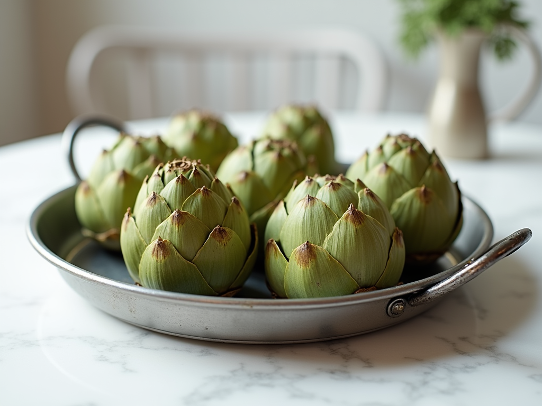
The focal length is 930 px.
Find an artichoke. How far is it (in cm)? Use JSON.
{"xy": [332, 240], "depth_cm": 57.9}
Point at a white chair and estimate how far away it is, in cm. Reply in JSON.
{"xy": [238, 75], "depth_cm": 172.5}
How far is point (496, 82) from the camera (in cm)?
175.9
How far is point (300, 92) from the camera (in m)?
1.862
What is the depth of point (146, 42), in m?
1.521
